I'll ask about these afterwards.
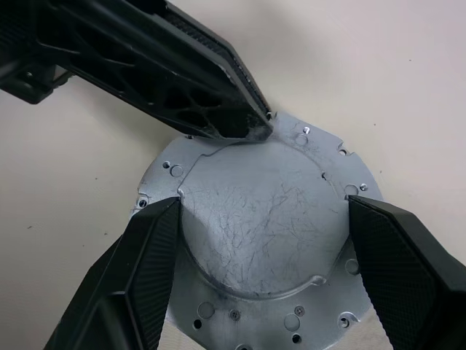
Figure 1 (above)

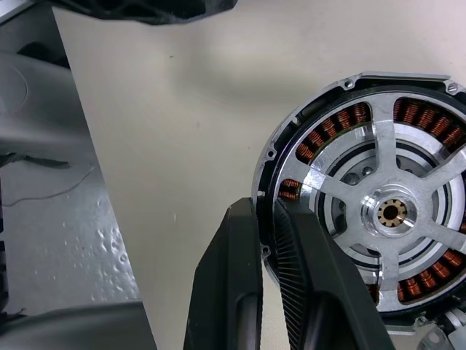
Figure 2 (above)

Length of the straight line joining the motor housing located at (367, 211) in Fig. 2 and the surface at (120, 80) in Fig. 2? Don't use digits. Fourteen centimetres
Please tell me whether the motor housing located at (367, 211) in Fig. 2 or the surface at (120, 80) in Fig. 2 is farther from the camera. The surface at (120, 80) in Fig. 2
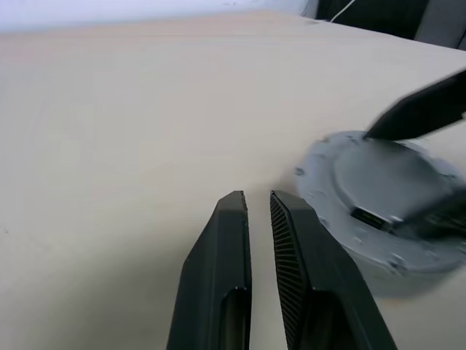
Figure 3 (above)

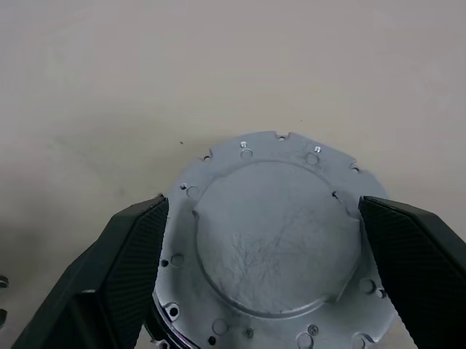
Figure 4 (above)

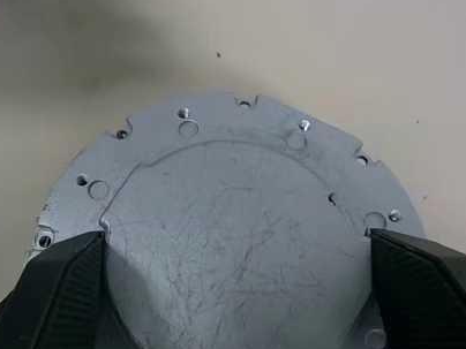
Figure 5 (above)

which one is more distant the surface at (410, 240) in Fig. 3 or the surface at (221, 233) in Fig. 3 The surface at (410, 240) in Fig. 3
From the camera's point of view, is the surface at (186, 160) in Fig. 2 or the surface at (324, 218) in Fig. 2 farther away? The surface at (186, 160) in Fig. 2
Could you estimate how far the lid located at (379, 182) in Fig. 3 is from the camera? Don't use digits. Fourteen centimetres
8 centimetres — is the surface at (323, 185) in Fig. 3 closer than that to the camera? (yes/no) No
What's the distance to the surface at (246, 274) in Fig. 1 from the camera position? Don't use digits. Nine centimetres
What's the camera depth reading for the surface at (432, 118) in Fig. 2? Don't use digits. Nine centimetres
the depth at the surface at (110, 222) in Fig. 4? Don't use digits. Seven centimetres
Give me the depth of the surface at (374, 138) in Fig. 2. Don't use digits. Nine centimetres
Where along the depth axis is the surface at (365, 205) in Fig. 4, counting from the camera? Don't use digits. Nine centimetres
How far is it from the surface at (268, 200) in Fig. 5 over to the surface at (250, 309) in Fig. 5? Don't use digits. Two centimetres
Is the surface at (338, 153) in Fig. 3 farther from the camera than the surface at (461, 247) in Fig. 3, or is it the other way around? The surface at (338, 153) in Fig. 3
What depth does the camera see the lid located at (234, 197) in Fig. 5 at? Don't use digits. Ten centimetres
